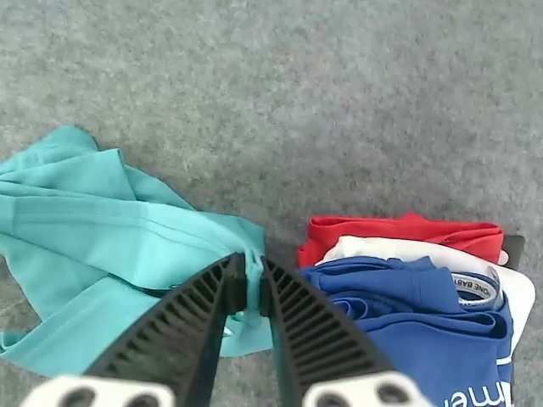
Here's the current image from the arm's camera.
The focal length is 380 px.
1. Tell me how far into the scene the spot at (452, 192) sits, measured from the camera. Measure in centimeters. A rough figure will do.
32 centimeters
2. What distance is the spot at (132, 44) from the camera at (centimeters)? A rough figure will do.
29 centimeters
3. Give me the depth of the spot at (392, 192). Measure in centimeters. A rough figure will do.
31 centimeters
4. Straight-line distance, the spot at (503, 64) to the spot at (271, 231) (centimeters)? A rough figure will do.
25 centimeters
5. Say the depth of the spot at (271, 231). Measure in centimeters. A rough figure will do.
30 centimeters
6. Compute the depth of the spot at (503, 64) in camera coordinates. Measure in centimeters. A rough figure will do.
33 centimeters
